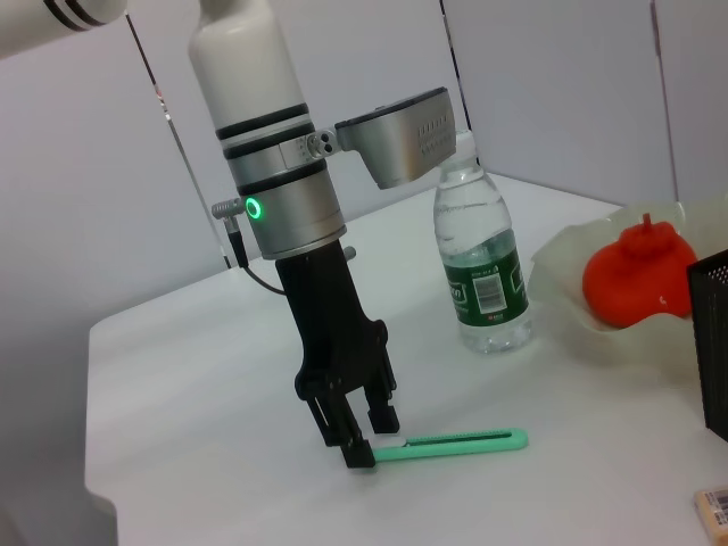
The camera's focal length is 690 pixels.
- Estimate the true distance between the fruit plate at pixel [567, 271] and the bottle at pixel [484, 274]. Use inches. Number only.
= 3.5
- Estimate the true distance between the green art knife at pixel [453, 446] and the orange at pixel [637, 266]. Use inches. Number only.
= 7.9
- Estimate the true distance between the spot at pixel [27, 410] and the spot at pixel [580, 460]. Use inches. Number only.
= 30.7
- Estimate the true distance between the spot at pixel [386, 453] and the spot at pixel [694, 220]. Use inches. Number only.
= 13.2
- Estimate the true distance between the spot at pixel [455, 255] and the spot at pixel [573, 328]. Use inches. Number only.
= 4.7
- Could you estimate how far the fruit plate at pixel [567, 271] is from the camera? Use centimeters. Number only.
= 57.5
